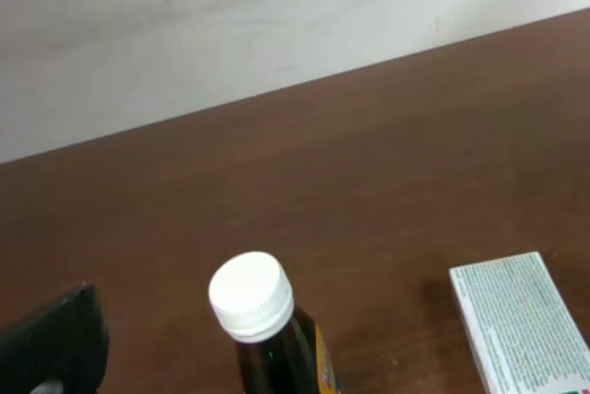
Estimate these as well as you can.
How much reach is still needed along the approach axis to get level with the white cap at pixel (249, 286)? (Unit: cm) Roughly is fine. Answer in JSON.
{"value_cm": 6}
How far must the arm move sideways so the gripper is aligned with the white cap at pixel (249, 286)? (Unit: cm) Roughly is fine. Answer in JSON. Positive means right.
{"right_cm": -4}
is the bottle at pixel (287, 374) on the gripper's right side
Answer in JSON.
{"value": false}
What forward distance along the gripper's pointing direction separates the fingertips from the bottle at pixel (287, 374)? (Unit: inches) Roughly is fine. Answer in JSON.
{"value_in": 2}
